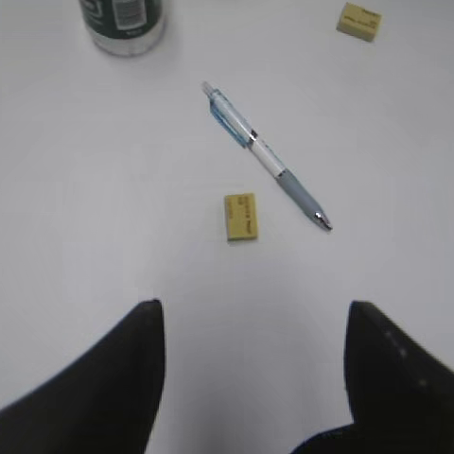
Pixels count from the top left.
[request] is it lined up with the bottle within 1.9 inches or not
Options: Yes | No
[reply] No
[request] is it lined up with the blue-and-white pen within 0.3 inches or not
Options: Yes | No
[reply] No
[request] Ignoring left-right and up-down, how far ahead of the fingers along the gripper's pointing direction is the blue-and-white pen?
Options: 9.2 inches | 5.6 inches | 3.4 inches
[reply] 9.2 inches
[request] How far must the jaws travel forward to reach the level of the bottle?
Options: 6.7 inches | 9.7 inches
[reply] 9.7 inches
